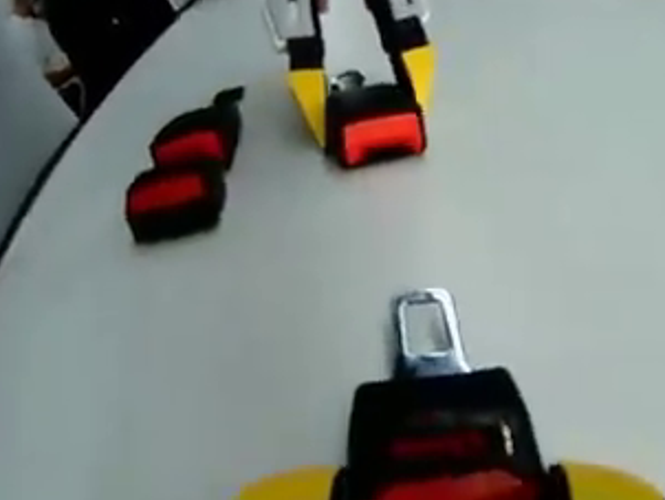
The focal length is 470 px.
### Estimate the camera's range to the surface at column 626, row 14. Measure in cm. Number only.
50.4

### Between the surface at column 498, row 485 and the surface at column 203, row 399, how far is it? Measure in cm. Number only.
10.7

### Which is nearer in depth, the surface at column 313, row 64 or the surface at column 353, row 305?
surface at column 353, row 305

